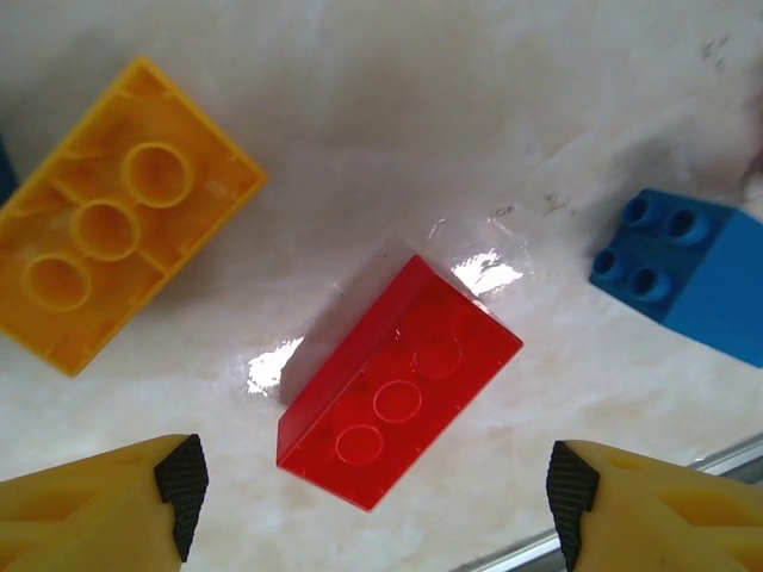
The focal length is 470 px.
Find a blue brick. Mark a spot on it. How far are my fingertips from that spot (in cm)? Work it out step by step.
Where the fingertips would meet: at (377, 461), depth ≈ 9.4 cm
Blue brick: at (682, 261), depth ≈ 11.3 cm
Ahead = object depth - fingertip depth = 11.3 - 9.4 = 1.9 cm
Right of the fingertips ≈ 7.5 cm
Down from the fingertips ≈ -4.1 cm
Total distance = √(ahead² + right² + down²) = √(1.9² + 7.5² + (-4.1)²) = 8.8 cm
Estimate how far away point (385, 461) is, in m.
0.126
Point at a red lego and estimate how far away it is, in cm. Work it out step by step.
Location: (422, 352)
Opposite edges: (314, 484), (467, 300)
Size in pixels = √((467 - 314)² + (484 - 300)²) = 239 px
Actual size ≈ 6.3 cm
Depth = focal length · actual size / size in pixels = 470 · 6.3 / 239 = 12.4 cm
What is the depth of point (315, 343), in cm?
13.5
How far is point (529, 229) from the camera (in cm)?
13.3
